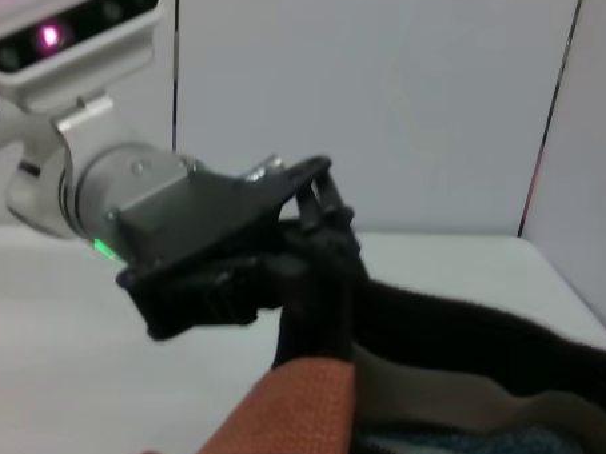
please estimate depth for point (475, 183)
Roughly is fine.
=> 0.87 m
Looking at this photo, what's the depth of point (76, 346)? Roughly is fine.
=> 0.65 m
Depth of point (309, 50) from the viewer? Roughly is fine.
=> 0.78 m
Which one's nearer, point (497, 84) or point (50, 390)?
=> Point (50, 390)
